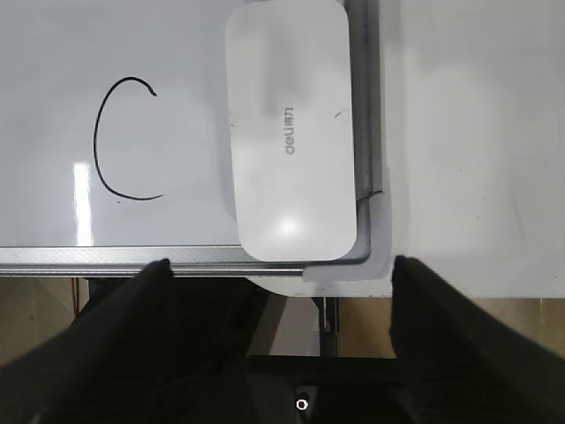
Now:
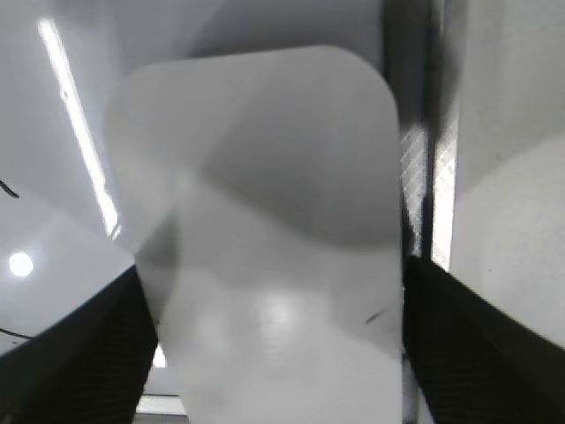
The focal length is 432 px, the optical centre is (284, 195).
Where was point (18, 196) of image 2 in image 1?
[156, 95]
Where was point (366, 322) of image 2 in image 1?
[334, 117]
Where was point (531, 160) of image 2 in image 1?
[420, 86]
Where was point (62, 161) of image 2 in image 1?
[186, 74]
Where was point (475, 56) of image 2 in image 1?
[388, 33]
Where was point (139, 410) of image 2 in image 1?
[186, 257]
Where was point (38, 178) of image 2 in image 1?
[170, 84]
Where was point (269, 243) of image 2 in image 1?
[292, 75]
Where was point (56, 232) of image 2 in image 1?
[170, 118]
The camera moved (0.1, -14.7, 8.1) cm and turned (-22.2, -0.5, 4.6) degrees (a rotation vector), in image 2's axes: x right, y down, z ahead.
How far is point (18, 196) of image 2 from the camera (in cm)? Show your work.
In image 1: (156, 95)
Lens distortion: small
Corrected for the turn = (156, 95) rotated by (22.2, 0.5, -4.6) degrees = (120, -96)
Shift in y = -96 - 196 = -292 px
Pixels from centre = -96 - 195 = -291 px
Depth = (focal length × move down - pixels from centre × move ahead) / shift = (432 × (-14.7) - (-291) × 8.1) / (-292) = (-6350.4 - (-2357.1)) / (-292) = -3993.3 / (-292) = 13.7 cm
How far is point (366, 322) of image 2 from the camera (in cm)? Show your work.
In image 1: (334, 117)
Lens distortion: small
Corrected for the turn = (334, 117) rotated by (22.2, 0.5, -4.6) degrees = (332, -85)
Shift in y = -85 - 322 = -407 px
Pixels from centre = -85 - 195 = -280 px
Depth = (focal length × move down - pixels from centre × move ahead) / shift = (432 × (-14.7) - (-280) × 8.1) / (-407) = (-6350.4 - (-2268)) / (-407) = -4082.4 / (-407) = 10.0 cm
